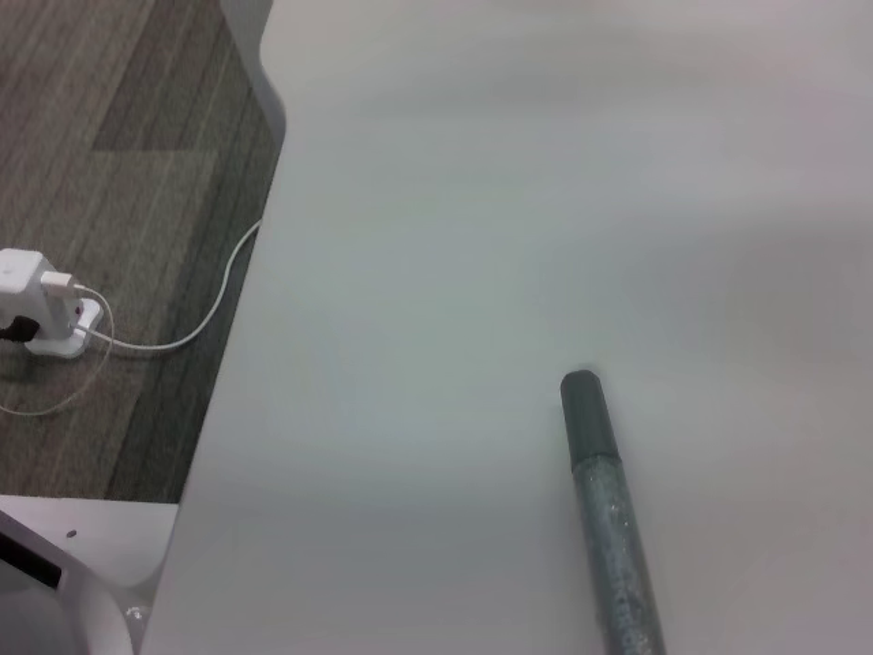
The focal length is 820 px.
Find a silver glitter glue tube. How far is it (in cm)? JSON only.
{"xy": [622, 587], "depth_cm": 21.5}
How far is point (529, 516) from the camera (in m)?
0.248
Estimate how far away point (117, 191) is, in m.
1.407
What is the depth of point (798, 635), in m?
0.222
